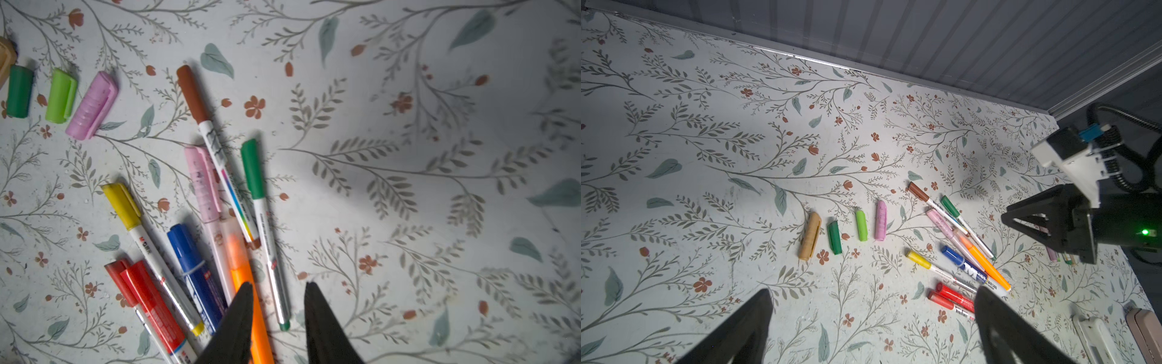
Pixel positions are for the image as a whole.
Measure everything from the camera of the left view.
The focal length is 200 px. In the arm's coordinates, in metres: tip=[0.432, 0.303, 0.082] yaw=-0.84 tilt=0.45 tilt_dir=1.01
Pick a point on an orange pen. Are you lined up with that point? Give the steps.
Orange pen: at (263, 334)
Where the gripper would land: (289, 242)
Error right in the image: about -0.020 m
Error up in the image: about -0.068 m
Image right, in the arm's axes = (cos(yaw), sin(yaw)) = (cos(-0.84), sin(-0.84)) = (0.667, -0.745)
Image up, in the arm's axes = (-sin(yaw), cos(yaw)) = (0.745, 0.667)
Move = error right * image right + error up * image up = -0.020 * (0.667, -0.745) + (-0.068) * (0.745, 0.667) = (-0.064, -0.030) m
Target = tip + move = (0.432, 0.303) + (-0.064, -0.030) = (0.368, 0.273) m
Length of the move = sqrt((-0.064)^2 + (-0.030)^2) = 0.071 m
Lined up (within 0.02 m)? 0.071 >= 0.02, so no
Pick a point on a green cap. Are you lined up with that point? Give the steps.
Green cap: at (254, 170)
Where the gripper would land: (289, 242)
Error right in the image: about -0.026 m
Error up in the image: about 0.054 m
Image right, in the arm's axes = (cos(yaw), sin(yaw)) = (cos(-0.84), sin(-0.84)) = (0.667, -0.745)
Image up, in the arm's axes = (-sin(yaw), cos(yaw)) = (0.745, 0.667)
Move = error right * image right + error up * image up = -0.026 * (0.667, -0.745) + 0.054 * (0.745, 0.667) = (0.023, 0.055) m
Target = tip + move = (0.432, 0.303) + (0.023, 0.055) = (0.455, 0.358) m
Length of the move = sqrt(0.023^2 + 0.055^2) = 0.060 m
Lined up (within 0.02 m)? 0.060 >= 0.02, so no
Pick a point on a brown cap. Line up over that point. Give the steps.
Brown cap: at (189, 92)
Where the gripper would land: (289, 242)
Error right in the image: about -0.073 m
Error up in the image: about 0.109 m
Image right, in the arm's axes = (cos(yaw), sin(yaw)) = (cos(-0.84), sin(-0.84)) = (0.667, -0.745)
Image up, in the arm's axes = (-sin(yaw), cos(yaw)) = (0.745, 0.667)
Move = error right * image right + error up * image up = -0.073 * (0.667, -0.745) + 0.109 * (0.745, 0.667) = (0.033, 0.127) m
Target = tip + move = (0.432, 0.303) + (0.033, 0.127) = (0.465, 0.430) m
Length of the move = sqrt(0.033^2 + 0.127^2) = 0.131 m
Lined up before moving (within 0.02 m)? 0.131 >= 0.02, so no
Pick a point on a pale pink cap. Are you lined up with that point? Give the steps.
Pale pink cap: at (201, 182)
Where the gripper would land: (289, 242)
Error right in the image: about -0.066 m
Error up in the image: about 0.045 m
Image right, in the arm's axes = (cos(yaw), sin(yaw)) = (cos(-0.84), sin(-0.84)) = (0.667, -0.745)
Image up, in the arm's axes = (-sin(yaw), cos(yaw)) = (0.745, 0.667)
Move = error right * image right + error up * image up = -0.066 * (0.667, -0.745) + 0.045 * (0.745, 0.667) = (-0.010, 0.079) m
Target = tip + move = (0.432, 0.303) + (-0.010, 0.079) = (0.422, 0.382) m
Length of the move = sqrt((-0.010)^2 + 0.079^2) = 0.080 m
Lined up (within 0.02 m)? 0.080 >= 0.02, so no
